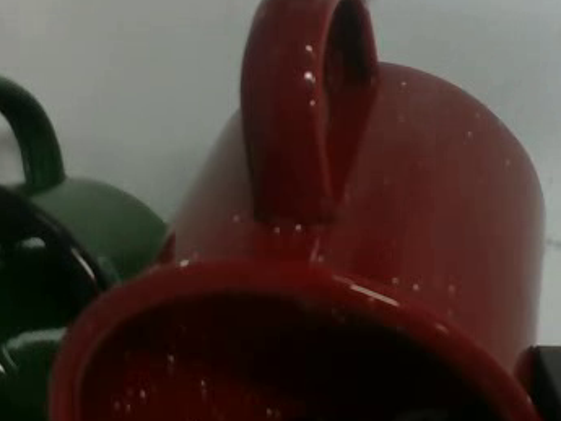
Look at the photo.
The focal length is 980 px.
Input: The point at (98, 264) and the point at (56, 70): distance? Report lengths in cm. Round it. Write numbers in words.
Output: Ten centimetres.
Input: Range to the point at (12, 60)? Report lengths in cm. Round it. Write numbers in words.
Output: Thirty-two centimetres.
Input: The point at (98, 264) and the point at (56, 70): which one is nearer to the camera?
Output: The point at (98, 264).
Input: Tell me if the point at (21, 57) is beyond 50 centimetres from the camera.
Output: No.
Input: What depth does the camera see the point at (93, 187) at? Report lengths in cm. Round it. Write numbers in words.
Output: Thirty centimetres.
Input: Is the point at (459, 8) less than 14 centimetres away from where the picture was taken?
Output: No.
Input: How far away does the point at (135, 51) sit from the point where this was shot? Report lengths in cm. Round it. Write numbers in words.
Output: Thirty-one centimetres.
